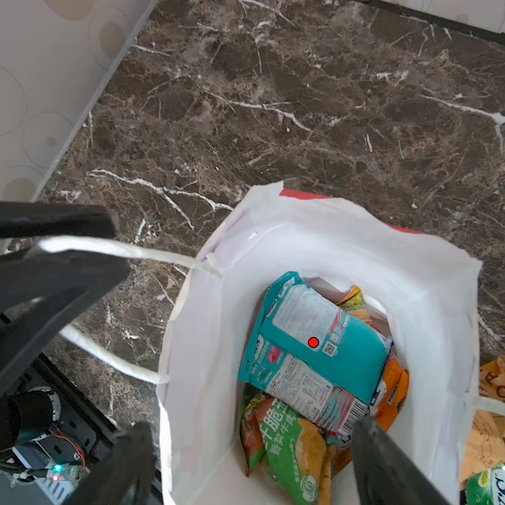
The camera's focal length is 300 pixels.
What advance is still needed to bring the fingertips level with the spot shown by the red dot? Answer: 19 cm
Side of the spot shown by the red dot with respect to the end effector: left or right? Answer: right
